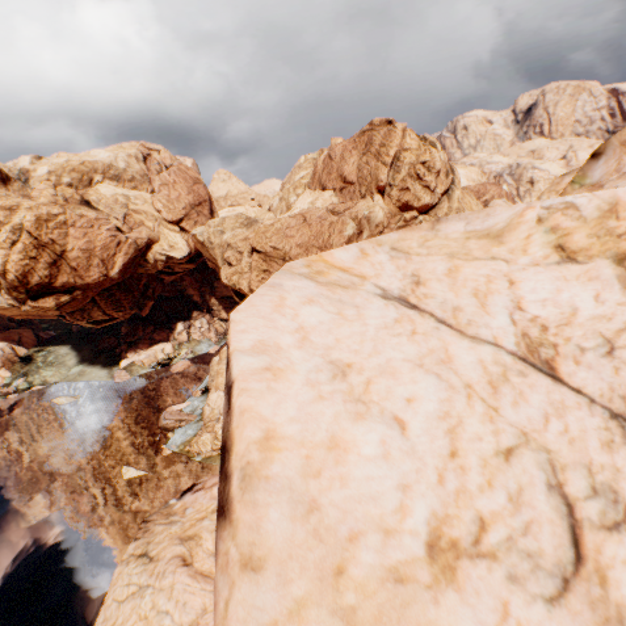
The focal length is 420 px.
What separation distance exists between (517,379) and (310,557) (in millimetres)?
4036

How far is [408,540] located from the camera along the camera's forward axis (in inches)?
174

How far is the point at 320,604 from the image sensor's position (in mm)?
3917

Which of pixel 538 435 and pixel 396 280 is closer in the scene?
pixel 538 435

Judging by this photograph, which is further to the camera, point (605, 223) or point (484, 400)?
point (605, 223)

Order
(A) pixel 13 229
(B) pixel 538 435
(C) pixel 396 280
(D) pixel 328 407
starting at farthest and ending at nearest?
(A) pixel 13 229 > (C) pixel 396 280 > (B) pixel 538 435 > (D) pixel 328 407

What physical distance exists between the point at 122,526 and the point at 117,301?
154 ft

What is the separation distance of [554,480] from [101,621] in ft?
62.6

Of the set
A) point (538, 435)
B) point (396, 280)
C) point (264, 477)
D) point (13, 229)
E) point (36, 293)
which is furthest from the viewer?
point (36, 293)

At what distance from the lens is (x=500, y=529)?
15.6 feet

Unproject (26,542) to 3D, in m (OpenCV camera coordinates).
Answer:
(-28.81, 23.28, 42.78)

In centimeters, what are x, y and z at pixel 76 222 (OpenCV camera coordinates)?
(-3620, -1380, 6702)

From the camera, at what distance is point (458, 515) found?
4.74 metres

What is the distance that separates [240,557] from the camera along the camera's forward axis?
417 centimetres

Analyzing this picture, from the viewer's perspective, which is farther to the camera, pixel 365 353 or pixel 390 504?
pixel 365 353

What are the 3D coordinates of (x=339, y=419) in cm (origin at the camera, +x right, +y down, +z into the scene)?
(33, 130, 506)

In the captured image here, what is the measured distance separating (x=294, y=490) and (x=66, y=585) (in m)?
44.5

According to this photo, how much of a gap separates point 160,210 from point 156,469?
158 ft

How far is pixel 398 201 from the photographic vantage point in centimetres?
6597

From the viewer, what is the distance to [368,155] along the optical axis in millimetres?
65991

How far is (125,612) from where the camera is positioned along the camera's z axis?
16.2 m

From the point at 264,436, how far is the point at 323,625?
189 centimetres

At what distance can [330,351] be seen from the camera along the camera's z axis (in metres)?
5.90
